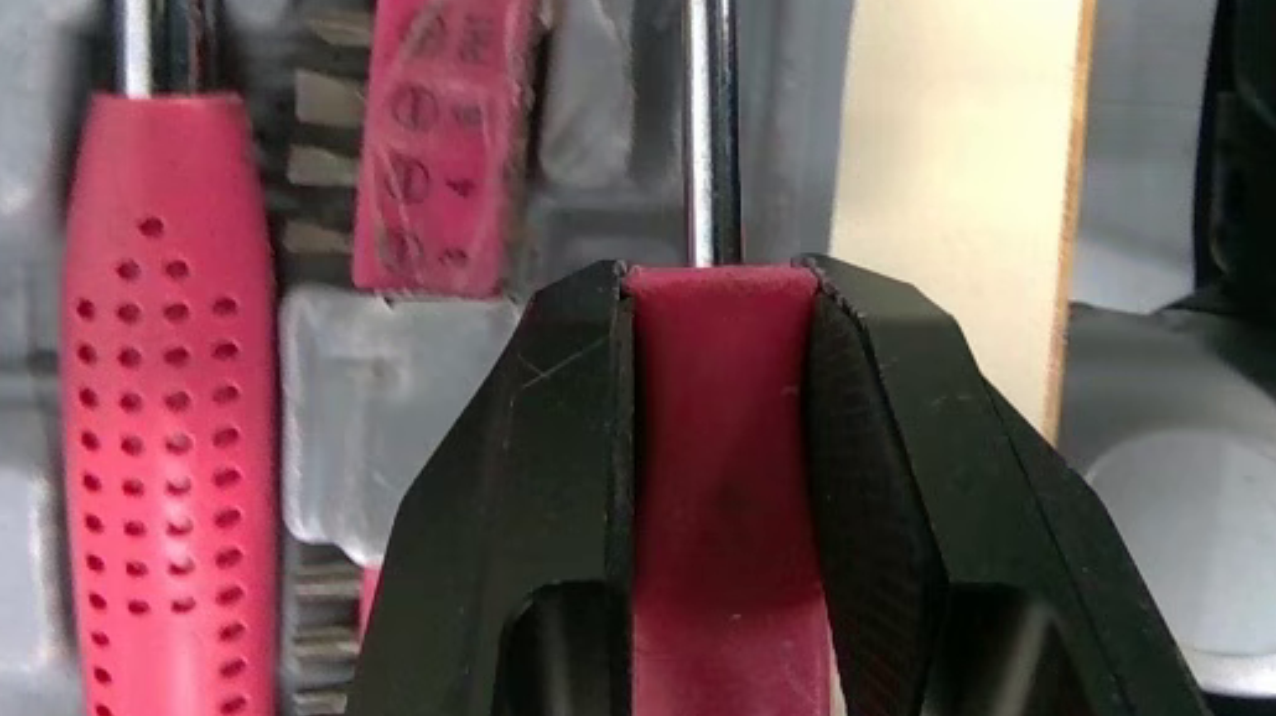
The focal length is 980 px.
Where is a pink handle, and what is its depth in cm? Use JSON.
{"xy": [167, 305], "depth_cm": 10.1}
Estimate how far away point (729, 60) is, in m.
0.105
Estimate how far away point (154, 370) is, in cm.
10.2
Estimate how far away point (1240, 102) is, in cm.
25.3
